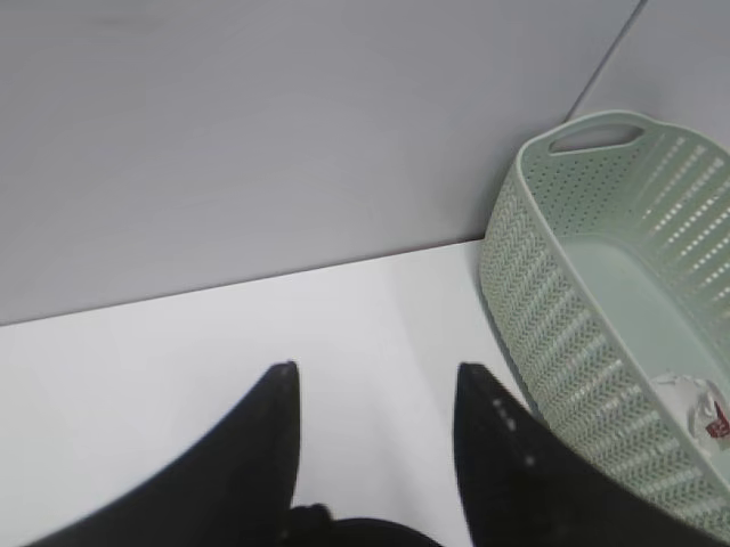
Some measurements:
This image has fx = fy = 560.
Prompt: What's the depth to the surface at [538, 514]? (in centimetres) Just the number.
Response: 6.8

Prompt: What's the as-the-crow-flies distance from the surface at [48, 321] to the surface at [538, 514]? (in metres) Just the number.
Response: 0.255

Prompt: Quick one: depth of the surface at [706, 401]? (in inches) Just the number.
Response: 10.6

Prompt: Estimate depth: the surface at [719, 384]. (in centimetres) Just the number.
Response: 32.6

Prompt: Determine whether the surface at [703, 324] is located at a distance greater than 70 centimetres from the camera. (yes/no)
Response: No.

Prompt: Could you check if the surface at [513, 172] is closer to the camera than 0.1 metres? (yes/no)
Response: No.

